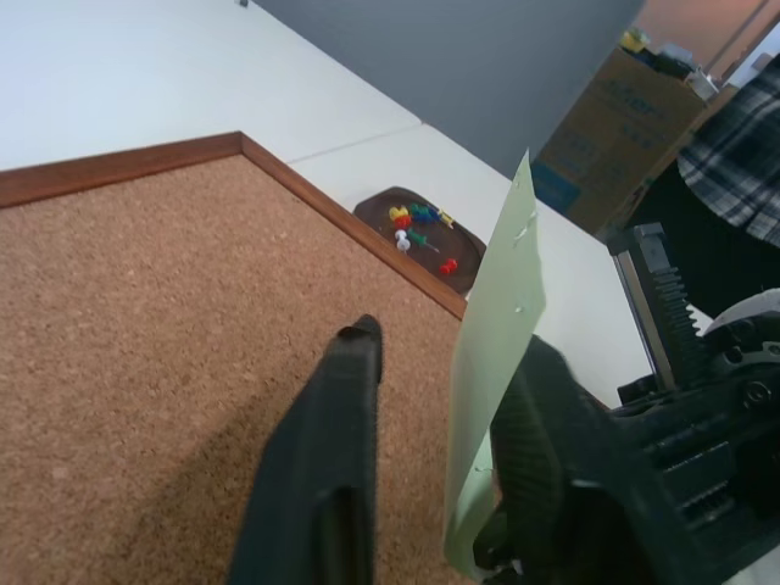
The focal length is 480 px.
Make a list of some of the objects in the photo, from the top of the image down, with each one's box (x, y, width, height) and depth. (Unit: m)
cork board: [0, 156, 464, 428]; 0.166 m
brown tray: [353, 186, 133, 109]; 0.326 m

